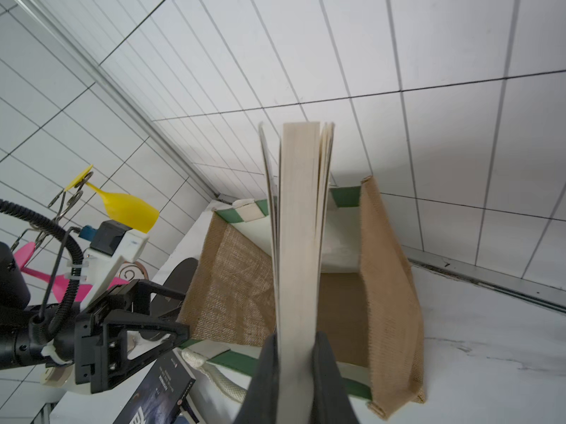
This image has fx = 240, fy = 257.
Camera distance of the surface at [16, 339]? -> About 25.1cm.
Work out how far the surface at [542, 178] is from the surface at [271, 122]. -> ~34.1cm
the surface at [271, 122] further than 74cm from cam
True or false? -> false
